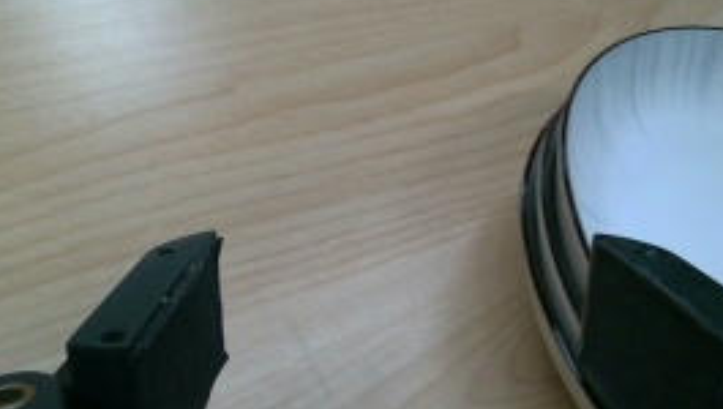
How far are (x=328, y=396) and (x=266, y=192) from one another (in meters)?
0.068

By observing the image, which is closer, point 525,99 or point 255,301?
point 255,301

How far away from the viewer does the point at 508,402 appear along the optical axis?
0.158 metres

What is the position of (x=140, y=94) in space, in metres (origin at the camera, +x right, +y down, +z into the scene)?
(-0.075, -0.037, 0.201)

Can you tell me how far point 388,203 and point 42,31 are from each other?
13.7cm

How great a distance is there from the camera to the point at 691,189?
0.196 m

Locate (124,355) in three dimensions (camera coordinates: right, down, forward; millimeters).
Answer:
(-27, 17, 65)

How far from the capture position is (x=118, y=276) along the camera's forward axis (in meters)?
0.158

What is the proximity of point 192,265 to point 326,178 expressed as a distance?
4.31 inches

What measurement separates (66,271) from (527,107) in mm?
175

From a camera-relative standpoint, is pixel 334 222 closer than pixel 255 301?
No

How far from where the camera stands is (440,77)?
0.238m

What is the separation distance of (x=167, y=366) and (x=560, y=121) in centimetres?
12.2

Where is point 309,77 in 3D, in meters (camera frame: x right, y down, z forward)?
(-0.019, -0.047, 0.223)

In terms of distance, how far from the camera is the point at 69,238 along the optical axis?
0.162 metres

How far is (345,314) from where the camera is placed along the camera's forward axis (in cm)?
16.5

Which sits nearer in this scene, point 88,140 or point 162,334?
point 162,334

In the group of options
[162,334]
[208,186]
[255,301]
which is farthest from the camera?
[208,186]

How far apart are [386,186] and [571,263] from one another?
84 millimetres

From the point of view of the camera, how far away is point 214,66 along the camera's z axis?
216 millimetres

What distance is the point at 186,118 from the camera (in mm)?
198

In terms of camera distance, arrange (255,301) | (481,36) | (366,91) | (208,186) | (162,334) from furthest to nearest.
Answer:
1. (481,36)
2. (366,91)
3. (208,186)
4. (255,301)
5. (162,334)

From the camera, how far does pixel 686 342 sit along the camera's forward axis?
7.3cm
